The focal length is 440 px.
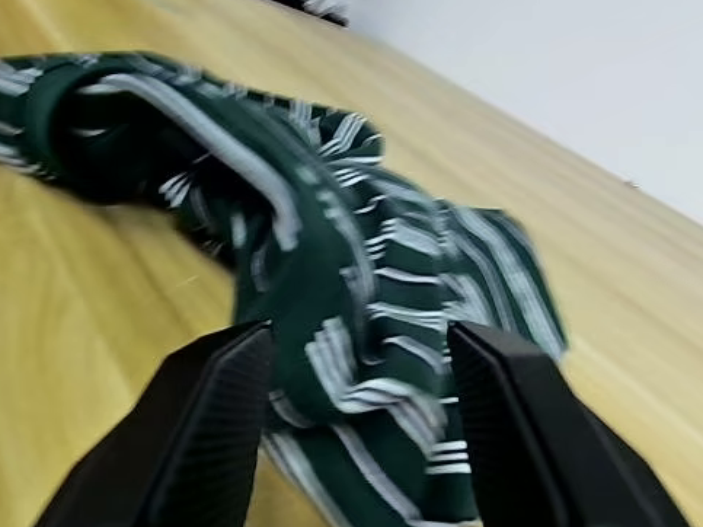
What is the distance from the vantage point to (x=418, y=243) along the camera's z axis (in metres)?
0.174

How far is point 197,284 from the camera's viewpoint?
0.549 ft

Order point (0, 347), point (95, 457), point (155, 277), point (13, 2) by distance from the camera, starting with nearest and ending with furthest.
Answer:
point (95, 457) → point (0, 347) → point (155, 277) → point (13, 2)

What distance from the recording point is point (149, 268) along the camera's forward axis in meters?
0.165

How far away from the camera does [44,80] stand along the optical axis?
0.173m

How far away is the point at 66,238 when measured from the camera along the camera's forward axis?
16.2 cm

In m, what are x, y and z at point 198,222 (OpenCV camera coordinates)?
(-0.063, -0.017, 0.185)

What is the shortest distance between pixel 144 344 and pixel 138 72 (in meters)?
0.107

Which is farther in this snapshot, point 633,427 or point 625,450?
point 633,427

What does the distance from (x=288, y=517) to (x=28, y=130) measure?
17.0cm

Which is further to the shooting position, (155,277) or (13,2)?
(13,2)

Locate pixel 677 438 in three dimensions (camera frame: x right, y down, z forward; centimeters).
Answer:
(15.0, 8.0, 19.5)

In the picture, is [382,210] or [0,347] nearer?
[0,347]

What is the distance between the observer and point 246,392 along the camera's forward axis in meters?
0.082

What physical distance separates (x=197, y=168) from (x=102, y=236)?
44mm

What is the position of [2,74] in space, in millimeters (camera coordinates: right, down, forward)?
(-139, -75, 183)

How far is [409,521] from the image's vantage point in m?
0.114

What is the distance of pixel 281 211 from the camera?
14.5 centimetres

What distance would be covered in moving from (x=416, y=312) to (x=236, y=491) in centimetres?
8.6

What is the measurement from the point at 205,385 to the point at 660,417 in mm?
225

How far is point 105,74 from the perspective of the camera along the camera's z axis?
6.80 inches

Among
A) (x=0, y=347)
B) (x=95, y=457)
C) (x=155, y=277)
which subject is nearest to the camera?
(x=95, y=457)

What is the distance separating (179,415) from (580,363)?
0.696 ft
